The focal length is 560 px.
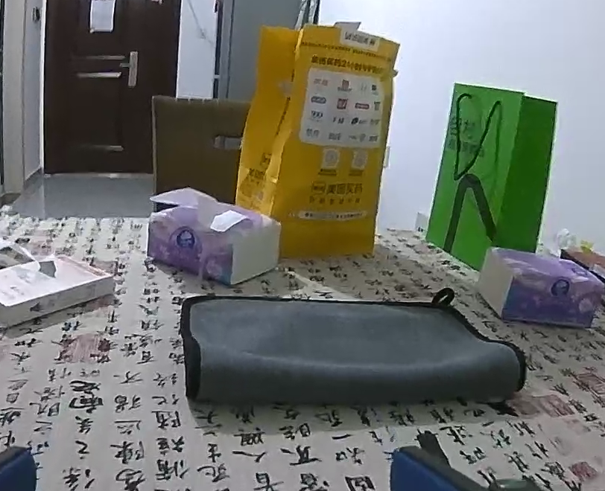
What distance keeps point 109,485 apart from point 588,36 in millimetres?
1249

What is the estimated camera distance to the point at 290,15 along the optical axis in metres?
3.090

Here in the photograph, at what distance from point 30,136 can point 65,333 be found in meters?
4.295

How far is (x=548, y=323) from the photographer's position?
2.034ft

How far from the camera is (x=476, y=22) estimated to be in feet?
4.958

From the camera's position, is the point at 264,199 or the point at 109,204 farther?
the point at 109,204

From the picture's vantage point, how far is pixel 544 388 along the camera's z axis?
0.475 m

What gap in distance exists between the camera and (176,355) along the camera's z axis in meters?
0.453

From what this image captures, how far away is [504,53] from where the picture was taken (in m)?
1.390

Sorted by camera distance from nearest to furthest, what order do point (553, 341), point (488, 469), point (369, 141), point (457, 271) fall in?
point (488, 469)
point (553, 341)
point (369, 141)
point (457, 271)

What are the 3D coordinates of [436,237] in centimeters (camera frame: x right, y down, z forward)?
(22.0, -1.6, 89.6)

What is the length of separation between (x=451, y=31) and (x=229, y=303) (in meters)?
1.459

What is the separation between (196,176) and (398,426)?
3.575 feet

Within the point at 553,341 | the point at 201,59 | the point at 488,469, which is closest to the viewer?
the point at 488,469

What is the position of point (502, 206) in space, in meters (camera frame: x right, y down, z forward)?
(0.285, -0.060, 0.755)

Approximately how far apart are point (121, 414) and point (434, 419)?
0.235m

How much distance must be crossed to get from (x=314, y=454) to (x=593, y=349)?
0.404 meters

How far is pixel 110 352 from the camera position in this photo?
0.441 m

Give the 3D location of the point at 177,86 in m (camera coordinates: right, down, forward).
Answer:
(-1.016, -1.369, 4.515)

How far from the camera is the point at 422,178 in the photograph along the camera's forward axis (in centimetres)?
190.0

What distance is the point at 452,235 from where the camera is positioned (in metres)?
0.854

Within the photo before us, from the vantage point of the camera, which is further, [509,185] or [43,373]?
[509,185]

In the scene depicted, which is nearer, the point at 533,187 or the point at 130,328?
the point at 130,328
